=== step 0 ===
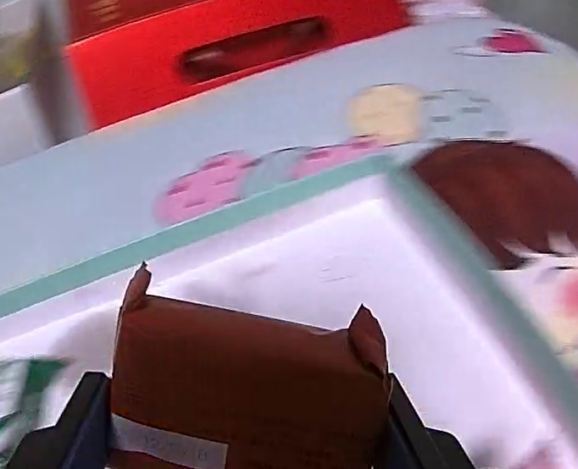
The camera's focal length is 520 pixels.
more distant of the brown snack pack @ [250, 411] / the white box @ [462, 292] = The white box.
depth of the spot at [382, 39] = 416 mm.
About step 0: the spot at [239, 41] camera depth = 457 mm.
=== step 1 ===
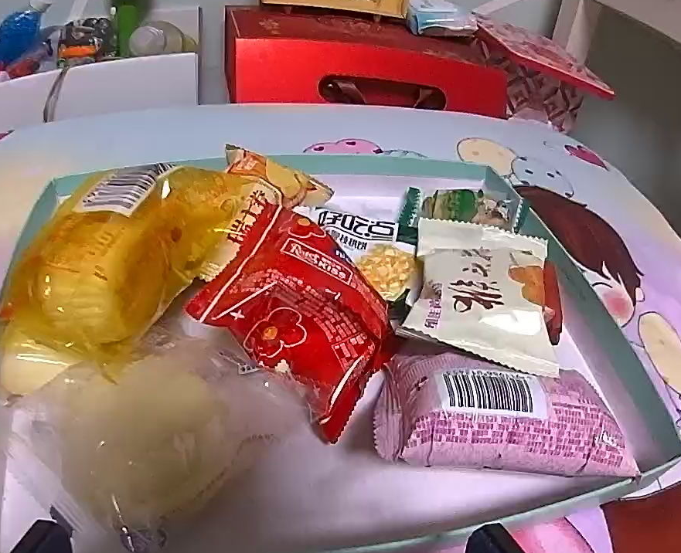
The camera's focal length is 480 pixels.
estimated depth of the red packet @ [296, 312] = 167 mm.
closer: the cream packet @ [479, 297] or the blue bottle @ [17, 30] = The cream packet.
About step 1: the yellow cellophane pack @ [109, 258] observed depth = 133 mm.
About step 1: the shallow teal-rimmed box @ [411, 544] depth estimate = 128 mm.
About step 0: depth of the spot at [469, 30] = 409 mm.
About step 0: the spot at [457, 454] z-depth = 86 mm.
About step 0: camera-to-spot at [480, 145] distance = 298 mm.
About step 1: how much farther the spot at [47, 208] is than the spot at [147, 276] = 95 mm.
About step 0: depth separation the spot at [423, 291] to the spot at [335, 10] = 226 mm.
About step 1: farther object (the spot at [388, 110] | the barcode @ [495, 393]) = The spot at [388, 110].
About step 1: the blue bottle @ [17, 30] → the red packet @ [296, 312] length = 673 mm.
